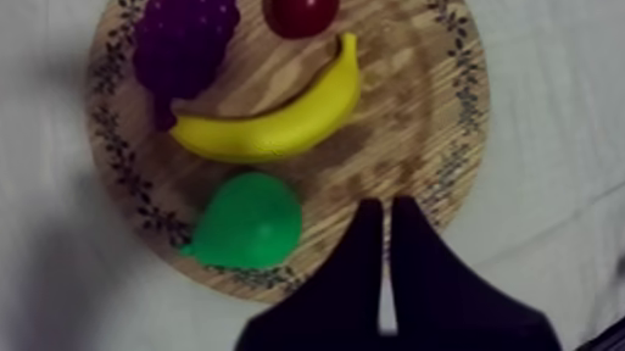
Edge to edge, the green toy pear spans 65 mm.
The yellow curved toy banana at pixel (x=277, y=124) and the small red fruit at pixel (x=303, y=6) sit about 85 mm from each other.
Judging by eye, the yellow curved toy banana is 325 mm from the camera.
